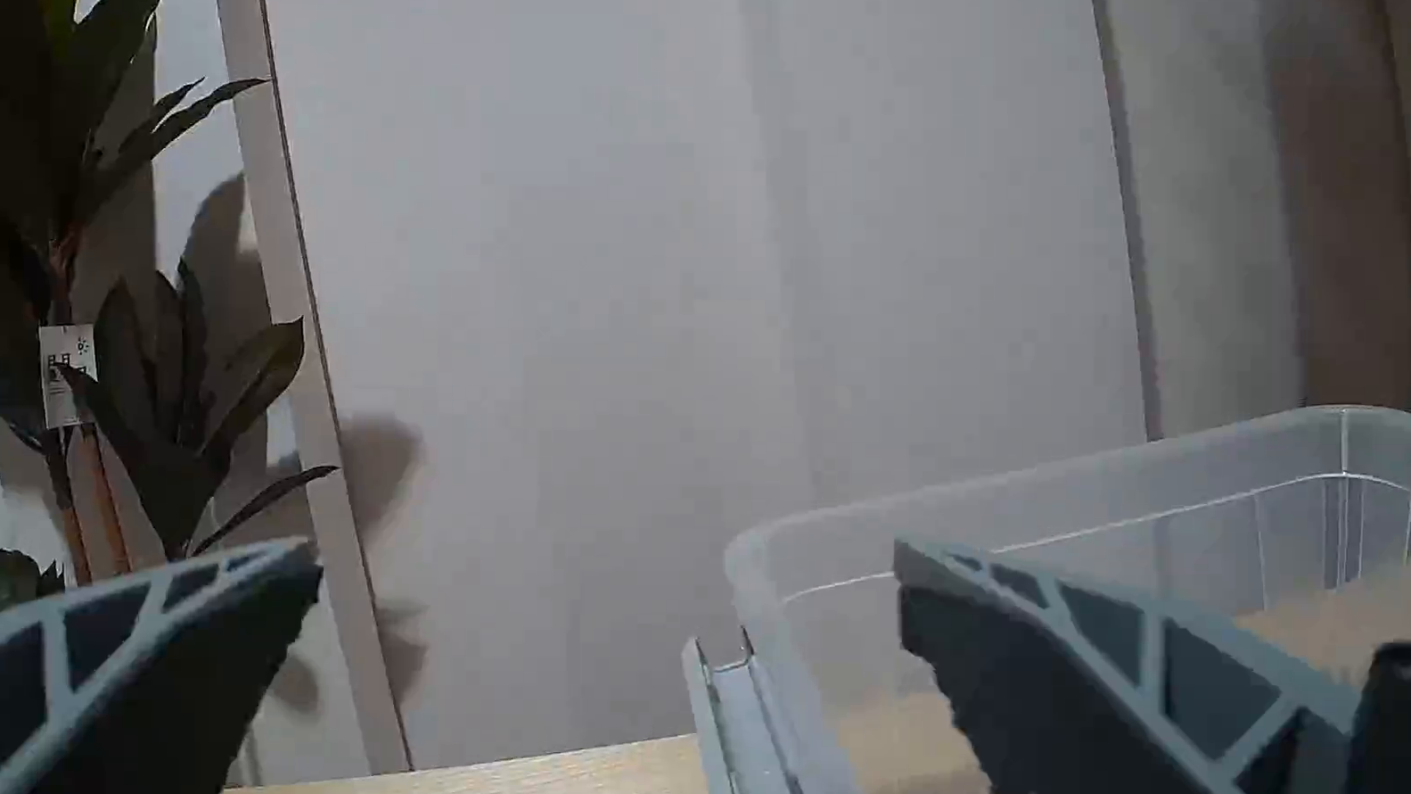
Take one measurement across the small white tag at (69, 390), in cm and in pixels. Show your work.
Actual size ≈ 12.6 cm
Edges: (66, 325), (72, 426)
Size in the image = √((72 - 66)² + (426 - 325)²) = 101 px
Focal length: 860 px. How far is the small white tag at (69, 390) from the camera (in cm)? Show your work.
Distance from the camera = focal length × actual size / size in the image = 860 × 12.6 / 101 = 107.3 cm
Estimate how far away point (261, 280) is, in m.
1.250
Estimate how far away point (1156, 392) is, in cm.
153.7
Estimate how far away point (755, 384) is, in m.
1.480
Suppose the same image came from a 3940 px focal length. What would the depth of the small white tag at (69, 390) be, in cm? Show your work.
Distance from the camera = focal length × actual size / size in the image = 3940 × 12.6 / 101 = 491.5 cm
